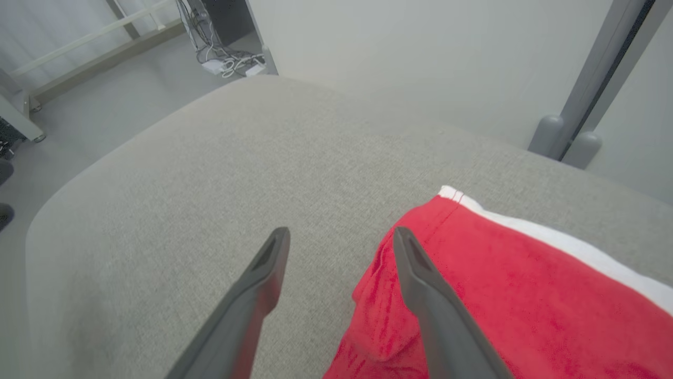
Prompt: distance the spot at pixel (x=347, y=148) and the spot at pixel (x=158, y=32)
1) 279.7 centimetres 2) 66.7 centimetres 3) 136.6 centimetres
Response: 1) 279.7 centimetres

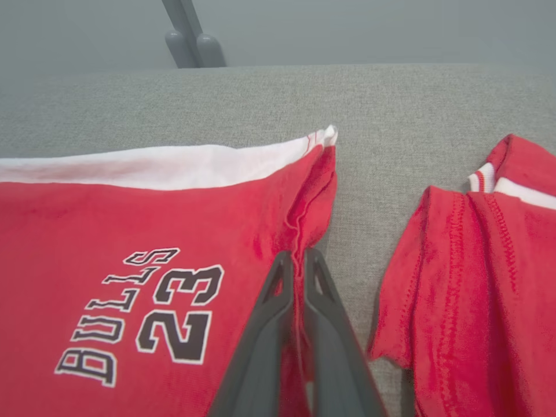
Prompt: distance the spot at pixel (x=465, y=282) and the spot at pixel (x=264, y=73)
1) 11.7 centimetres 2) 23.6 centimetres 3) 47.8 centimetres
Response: 2) 23.6 centimetres

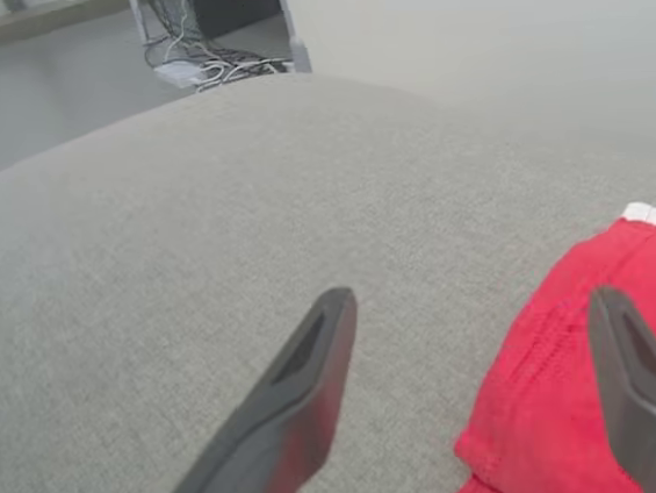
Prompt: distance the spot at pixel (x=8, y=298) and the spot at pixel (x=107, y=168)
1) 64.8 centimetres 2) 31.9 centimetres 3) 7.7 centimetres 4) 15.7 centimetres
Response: 4) 15.7 centimetres

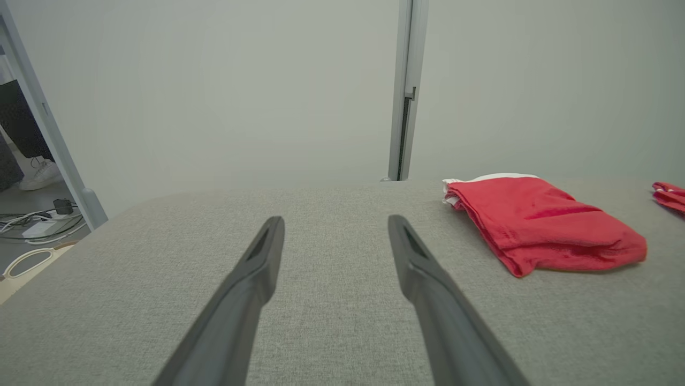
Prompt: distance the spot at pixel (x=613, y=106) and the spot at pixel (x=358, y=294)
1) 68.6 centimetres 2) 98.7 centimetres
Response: 2) 98.7 centimetres

